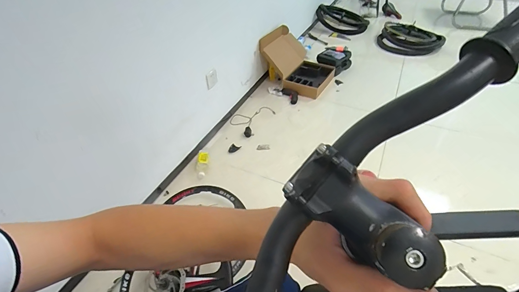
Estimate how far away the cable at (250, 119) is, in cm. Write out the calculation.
Edges: (244, 135), (272, 108)
Actual size ~ 24.7 cm
Size in the image = sqrt((272 - 244)**2 + (135 - 108)**2) = 39 px
Focal length ~ 290 px
Depth = focal length * actual size / size in the image = 290 * 24.7 / 39 = 183.7 cm
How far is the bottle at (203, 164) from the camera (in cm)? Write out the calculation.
Edges: (203, 151), (200, 178)
Actual size ~ 14.1 cm
Size in the image = sqrt((203 - 200)**2 + (178 - 151)**2) = 27 px
Depth = focal length * actual size / size in the image = 290 * 14.1 / 27 = 151.4 cm
